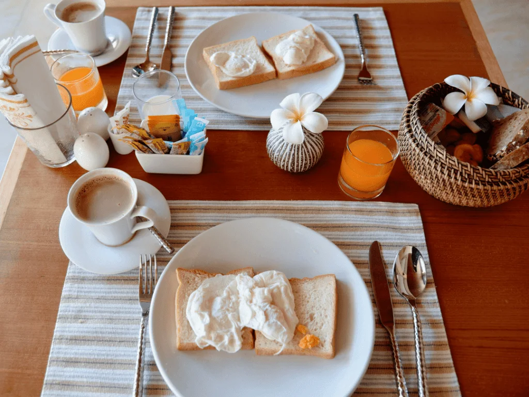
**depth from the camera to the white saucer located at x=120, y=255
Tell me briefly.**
Close to 707 millimetres.

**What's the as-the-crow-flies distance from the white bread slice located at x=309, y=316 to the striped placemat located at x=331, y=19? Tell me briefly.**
Around 606 millimetres, point to point.

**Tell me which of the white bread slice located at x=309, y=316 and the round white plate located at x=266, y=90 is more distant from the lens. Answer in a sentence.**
The round white plate is deeper.

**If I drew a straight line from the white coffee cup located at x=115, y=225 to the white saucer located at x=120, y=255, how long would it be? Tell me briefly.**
Approximately 50 millimetres.

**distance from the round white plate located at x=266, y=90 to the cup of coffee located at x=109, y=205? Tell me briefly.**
Around 332 millimetres, point to point.

